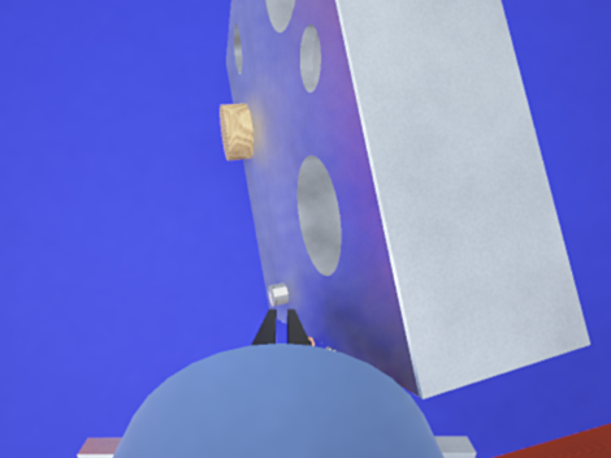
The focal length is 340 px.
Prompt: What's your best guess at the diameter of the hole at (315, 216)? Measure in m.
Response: 0.046

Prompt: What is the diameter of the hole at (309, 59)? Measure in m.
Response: 0.020

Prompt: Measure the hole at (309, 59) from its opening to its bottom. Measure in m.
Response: 0.005

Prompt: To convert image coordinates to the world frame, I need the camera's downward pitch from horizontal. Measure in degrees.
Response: 72

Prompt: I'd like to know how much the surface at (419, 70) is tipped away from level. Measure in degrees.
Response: 0

